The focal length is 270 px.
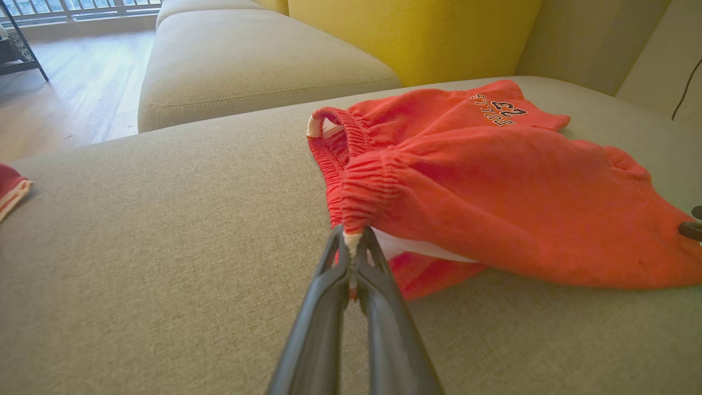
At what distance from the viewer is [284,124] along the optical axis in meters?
0.300

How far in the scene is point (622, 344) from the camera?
0.142 m

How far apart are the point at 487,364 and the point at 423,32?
67.1 cm

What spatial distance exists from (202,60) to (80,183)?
450mm

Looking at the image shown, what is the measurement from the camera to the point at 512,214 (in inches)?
6.82

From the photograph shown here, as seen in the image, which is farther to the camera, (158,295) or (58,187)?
(58,187)

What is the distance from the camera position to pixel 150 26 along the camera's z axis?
269.6 centimetres

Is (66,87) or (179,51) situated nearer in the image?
(179,51)

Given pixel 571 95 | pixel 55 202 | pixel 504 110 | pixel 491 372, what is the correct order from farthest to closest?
1. pixel 571 95
2. pixel 504 110
3. pixel 55 202
4. pixel 491 372

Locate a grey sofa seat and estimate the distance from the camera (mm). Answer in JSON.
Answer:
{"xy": [165, 247], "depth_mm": 165}

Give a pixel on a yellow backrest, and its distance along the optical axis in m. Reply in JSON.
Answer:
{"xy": [411, 33], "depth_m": 0.622}

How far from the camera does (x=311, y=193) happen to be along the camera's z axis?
205 mm

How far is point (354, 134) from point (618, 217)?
21.3 cm

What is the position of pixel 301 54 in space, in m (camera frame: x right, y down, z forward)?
(-0.113, -0.352, 0.601)

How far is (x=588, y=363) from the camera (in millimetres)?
134

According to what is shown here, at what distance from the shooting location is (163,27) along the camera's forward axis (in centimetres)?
93.5

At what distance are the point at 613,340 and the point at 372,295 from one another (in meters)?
0.165

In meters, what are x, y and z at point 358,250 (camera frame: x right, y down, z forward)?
(0.002, 0.014, 0.093)

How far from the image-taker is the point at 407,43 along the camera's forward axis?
2.096ft
